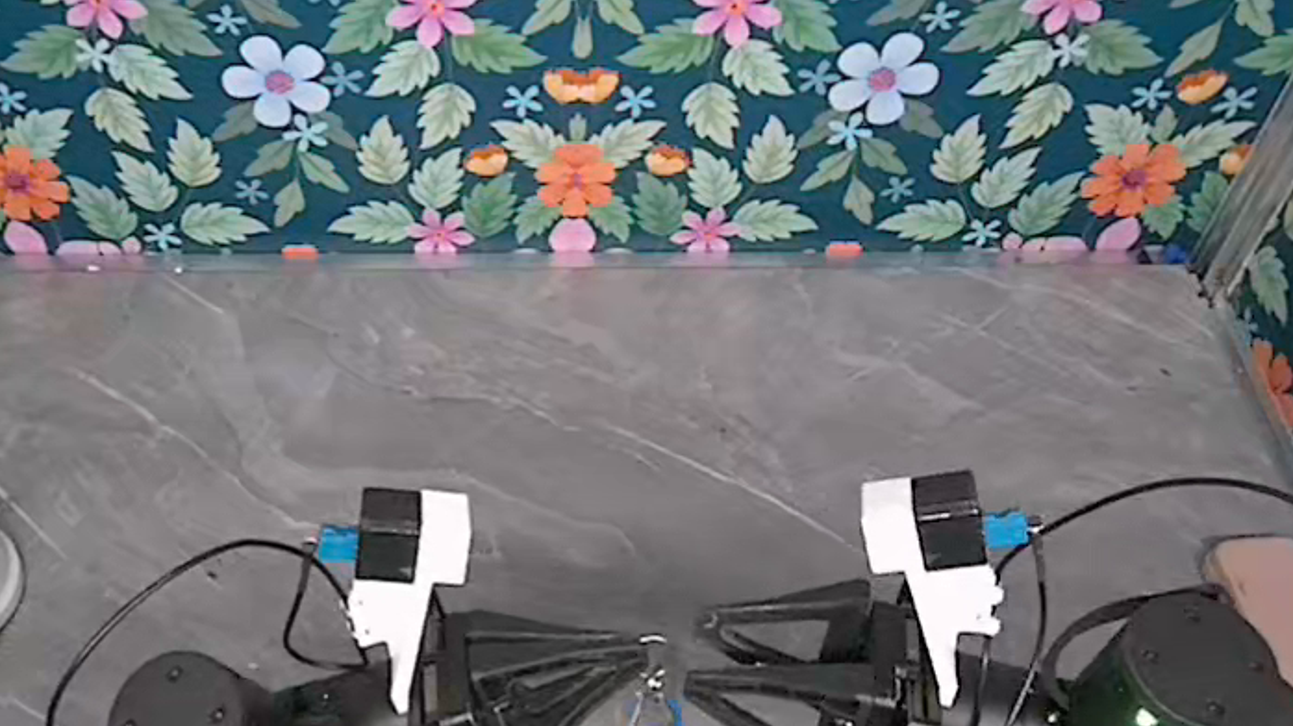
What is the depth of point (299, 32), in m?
1.085
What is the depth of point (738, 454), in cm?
109.9
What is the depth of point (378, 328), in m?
1.184
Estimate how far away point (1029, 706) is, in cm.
57.2
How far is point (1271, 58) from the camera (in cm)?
111.1
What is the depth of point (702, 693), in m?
0.591
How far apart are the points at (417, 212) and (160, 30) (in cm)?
27.5
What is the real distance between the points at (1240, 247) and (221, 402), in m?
0.916
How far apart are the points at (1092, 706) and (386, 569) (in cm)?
28.7
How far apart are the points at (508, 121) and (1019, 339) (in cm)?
48.3
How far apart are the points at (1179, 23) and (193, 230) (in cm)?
85.0
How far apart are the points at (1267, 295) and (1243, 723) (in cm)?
85.0
